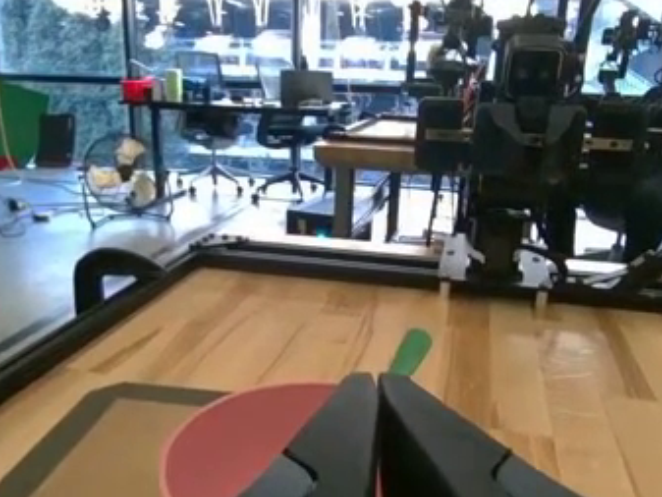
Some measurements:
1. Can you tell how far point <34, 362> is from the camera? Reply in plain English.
The depth at point <34, 362> is 0.52 m.
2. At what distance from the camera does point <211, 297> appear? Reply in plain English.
Point <211, 297> sits 0.71 m from the camera.
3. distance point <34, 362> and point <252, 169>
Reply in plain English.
Measured point to point, point <34, 362> and point <252, 169> are 4.08 m apart.
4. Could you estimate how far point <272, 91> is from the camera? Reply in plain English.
The distance from the camera to point <272, 91> is 4.46 m.
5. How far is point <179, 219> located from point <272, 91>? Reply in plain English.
The distance separating point <179, 219> and point <272, 91> is roughly 1.11 m.
